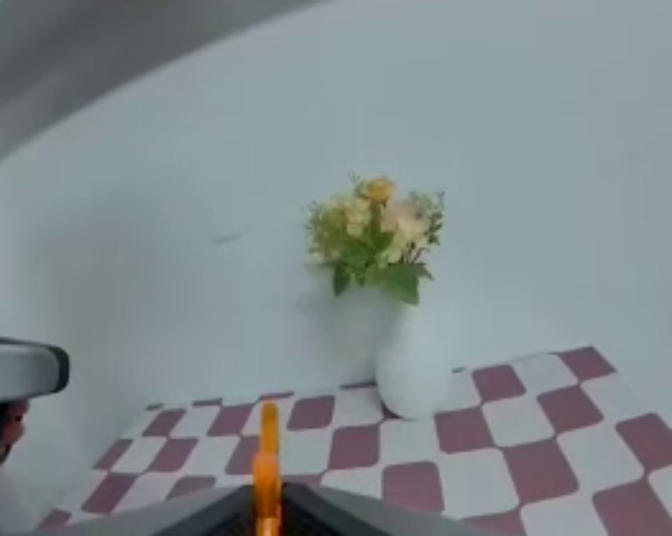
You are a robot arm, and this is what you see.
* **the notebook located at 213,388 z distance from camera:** Not visible.
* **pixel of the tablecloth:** 594,470
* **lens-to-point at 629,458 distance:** 331 millimetres.
